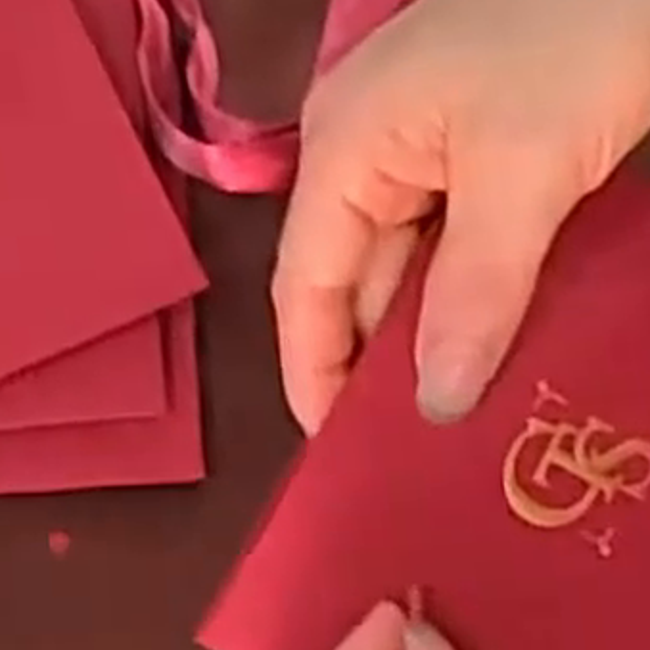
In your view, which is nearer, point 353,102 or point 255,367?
point 353,102

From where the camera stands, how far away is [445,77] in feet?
0.93

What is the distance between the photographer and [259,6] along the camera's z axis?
0.39 meters

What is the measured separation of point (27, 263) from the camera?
33.2 centimetres

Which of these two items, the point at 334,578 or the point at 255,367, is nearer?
the point at 334,578

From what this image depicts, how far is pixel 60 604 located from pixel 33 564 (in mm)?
11

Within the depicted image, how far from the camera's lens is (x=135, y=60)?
13.89 inches

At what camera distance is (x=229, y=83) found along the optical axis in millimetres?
392

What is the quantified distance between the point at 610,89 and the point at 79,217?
0.13 m

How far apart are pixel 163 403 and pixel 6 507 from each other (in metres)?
0.04

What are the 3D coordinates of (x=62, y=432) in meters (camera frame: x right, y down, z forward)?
(-0.061, 0.025, 0.331)

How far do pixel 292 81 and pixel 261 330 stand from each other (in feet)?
0.24

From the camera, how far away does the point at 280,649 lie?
0.30 metres

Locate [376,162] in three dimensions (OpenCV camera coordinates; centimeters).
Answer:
(1.0, -3.2, 28.5)

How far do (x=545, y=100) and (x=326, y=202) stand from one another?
0.153 feet

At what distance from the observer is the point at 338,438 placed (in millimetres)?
302

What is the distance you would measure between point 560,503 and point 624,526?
0.02 metres

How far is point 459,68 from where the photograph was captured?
281mm

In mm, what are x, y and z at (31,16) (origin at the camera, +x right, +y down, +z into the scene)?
(-71, -75, 342)

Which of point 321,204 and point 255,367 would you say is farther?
point 255,367

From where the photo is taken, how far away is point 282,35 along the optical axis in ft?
1.29
